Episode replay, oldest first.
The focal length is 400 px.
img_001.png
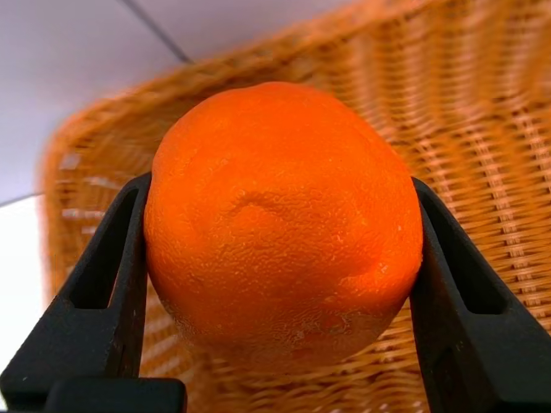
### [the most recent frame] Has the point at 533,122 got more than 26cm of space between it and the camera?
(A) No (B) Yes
A

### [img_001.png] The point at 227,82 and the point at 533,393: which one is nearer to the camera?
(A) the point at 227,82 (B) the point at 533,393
B

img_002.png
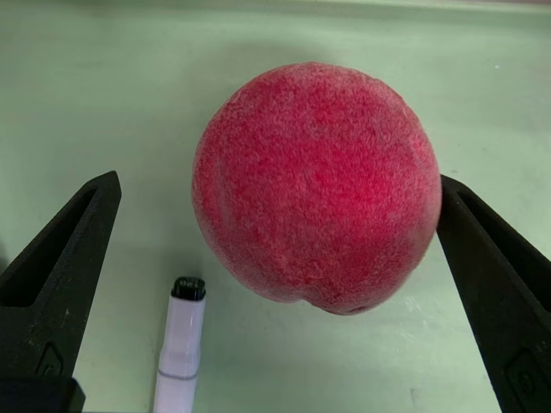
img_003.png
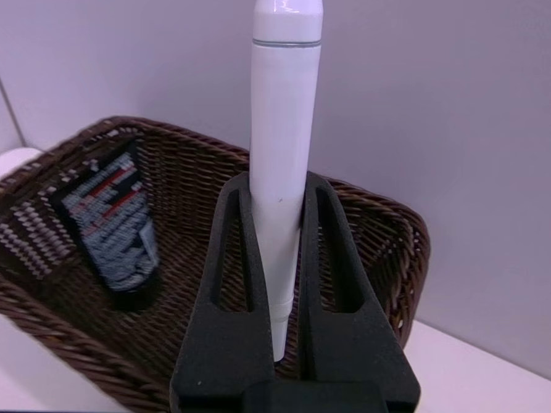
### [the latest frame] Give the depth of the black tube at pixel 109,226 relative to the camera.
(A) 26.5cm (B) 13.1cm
A

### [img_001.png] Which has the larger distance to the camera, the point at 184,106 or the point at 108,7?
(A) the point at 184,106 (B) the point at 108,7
A

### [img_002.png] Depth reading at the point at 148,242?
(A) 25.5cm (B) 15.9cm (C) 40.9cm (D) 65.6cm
B

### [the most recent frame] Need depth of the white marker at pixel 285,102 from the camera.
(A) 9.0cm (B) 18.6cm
A

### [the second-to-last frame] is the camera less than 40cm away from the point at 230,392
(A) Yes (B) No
A

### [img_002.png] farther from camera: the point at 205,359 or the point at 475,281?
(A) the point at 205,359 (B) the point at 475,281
A

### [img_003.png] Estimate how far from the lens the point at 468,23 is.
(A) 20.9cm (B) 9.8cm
A

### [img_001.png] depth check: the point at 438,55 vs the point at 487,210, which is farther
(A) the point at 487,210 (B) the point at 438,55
A

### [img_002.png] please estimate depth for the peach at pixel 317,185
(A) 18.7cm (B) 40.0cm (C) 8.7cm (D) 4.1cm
C

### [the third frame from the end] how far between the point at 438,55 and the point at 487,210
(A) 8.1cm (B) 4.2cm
A

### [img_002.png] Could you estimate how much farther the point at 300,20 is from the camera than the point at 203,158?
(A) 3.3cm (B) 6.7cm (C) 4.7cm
C

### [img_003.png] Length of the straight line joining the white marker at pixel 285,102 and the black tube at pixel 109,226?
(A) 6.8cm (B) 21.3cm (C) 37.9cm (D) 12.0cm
B

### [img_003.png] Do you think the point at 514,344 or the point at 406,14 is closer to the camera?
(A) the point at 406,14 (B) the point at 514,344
A

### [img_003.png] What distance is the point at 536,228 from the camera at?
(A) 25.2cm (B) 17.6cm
A

